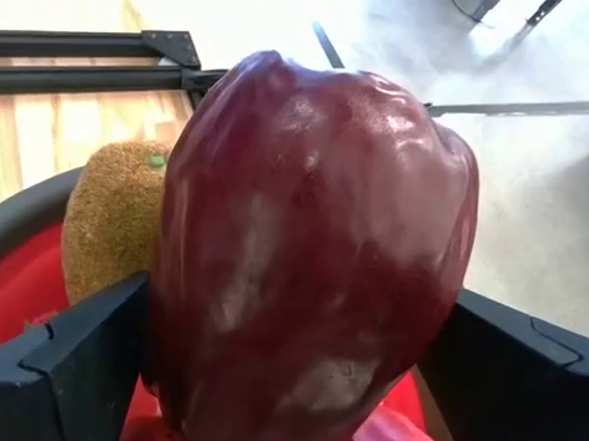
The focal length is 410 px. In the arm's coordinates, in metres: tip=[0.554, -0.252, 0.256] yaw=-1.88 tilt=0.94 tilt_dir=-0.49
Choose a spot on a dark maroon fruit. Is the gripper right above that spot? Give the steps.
Dark maroon fruit: at (311, 237)
Going straight down, the gripper lands at: (285, 291)
Gap right in the image ≈ -0.010 m (as if seen from straight overhead; perspective puts the point's pixel right of the landing spot)
Gap up in the image ≈ -0.008 m (as if seen from straight overhead; perspective puts the point's pixel above the landing spot)
Image right, in the arm's axes = (cos(yaw), sin(yaw)) = (cos(-1.88), sin(-1.88)) = (-0.304, -0.953)
Image up, in the arm's axes = (-sin(yaw), cos(yaw)) = (0.953, -0.304)
Move = gap right × image right + gap up × image up = -0.010 × (-0.304, -0.953) + (-0.008) × (0.953, -0.304) = (-0.005, 0.012) m
Goal = tip + move = (0.554, -0.252) + (-0.005, 0.012) = (0.549, -0.240) m
Distance to move = √((-0.005)² + 0.012²) = 0.013 m
Lined up (within 0.02 m)? 0.013 < 0.02, so yes
